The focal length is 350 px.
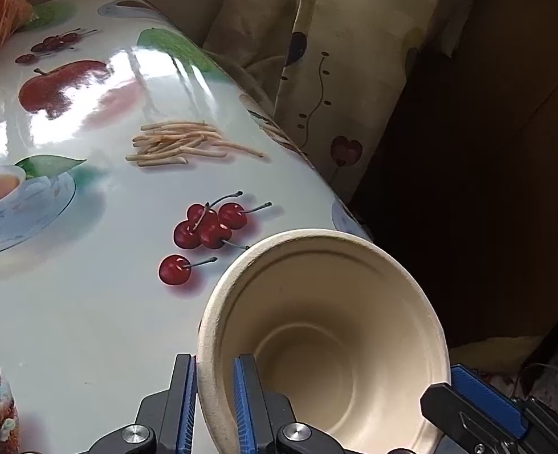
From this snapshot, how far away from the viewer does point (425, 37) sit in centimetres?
35.8

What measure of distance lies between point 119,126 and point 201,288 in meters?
0.13

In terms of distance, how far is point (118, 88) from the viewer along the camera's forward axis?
24.4 centimetres

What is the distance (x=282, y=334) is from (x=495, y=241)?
756 millimetres

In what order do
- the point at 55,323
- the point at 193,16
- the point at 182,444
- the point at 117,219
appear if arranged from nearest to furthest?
the point at 182,444
the point at 55,323
the point at 117,219
the point at 193,16

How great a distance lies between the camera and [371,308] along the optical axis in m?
0.18

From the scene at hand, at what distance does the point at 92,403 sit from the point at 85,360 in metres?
0.02

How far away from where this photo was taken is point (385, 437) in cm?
15.0

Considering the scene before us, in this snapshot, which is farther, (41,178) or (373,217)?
(373,217)

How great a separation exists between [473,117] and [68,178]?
2.613ft

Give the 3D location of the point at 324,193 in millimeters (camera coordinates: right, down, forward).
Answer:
(34, -25, 264)

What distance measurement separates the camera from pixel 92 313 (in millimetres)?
150

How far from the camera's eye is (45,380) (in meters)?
0.12

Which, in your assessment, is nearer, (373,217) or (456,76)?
(456,76)

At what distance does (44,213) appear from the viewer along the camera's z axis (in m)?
0.17

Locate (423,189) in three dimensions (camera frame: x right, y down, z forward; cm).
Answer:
(35.6, -9.8, 80.6)

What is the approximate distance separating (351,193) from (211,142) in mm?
292

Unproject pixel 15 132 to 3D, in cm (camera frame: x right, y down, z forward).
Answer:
(-17.7, -7.4, 18.7)

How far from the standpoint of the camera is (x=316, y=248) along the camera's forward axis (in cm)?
17.1

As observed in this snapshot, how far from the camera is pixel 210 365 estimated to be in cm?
11.6

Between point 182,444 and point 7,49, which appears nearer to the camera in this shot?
point 182,444

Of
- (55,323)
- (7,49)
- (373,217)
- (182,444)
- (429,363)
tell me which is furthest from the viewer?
(373,217)

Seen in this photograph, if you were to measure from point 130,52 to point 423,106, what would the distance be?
68.7cm
